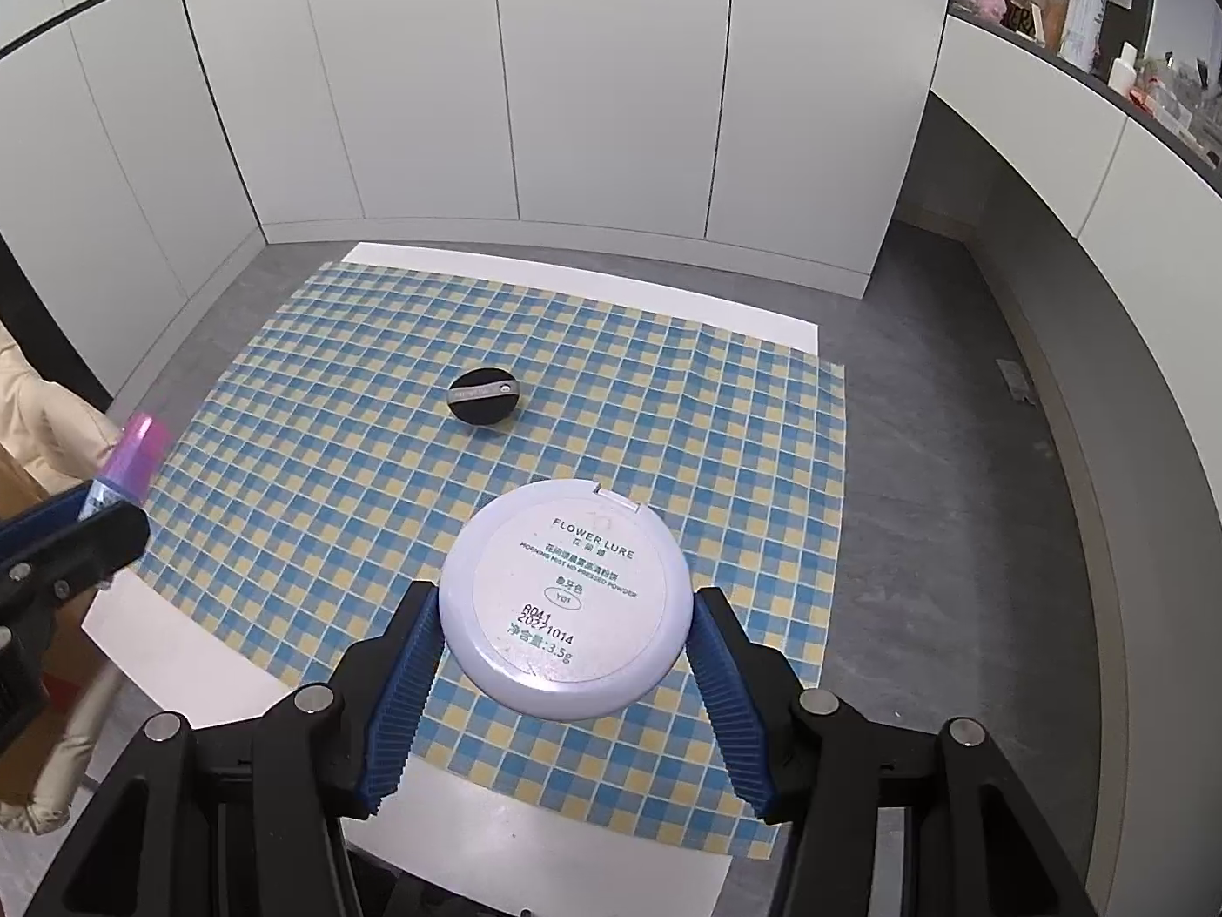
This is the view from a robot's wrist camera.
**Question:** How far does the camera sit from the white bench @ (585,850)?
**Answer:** Roughly 24.8 cm.

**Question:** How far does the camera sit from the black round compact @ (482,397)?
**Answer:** Roughly 40.2 cm.

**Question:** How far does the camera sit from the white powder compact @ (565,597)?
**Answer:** Roughly 11.0 cm.

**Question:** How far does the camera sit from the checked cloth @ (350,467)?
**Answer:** Roughly 40.8 cm.

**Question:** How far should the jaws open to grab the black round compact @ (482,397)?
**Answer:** About 5.6 cm, judging by the image.

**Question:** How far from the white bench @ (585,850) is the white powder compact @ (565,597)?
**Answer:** Close to 24.1 cm.

